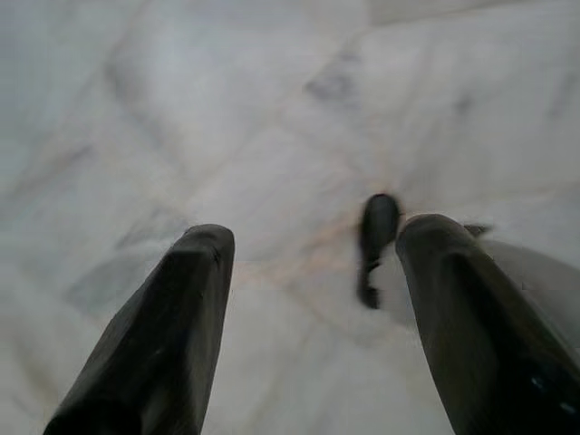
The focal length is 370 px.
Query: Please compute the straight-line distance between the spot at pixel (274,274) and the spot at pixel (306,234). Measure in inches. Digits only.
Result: 3.4
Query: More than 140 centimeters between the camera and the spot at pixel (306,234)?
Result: no
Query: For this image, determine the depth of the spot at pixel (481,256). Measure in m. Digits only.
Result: 0.074
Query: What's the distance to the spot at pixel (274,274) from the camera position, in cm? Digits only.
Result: 60.9
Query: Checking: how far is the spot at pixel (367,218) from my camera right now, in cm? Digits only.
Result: 59.8
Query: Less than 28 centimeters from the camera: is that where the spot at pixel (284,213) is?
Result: no
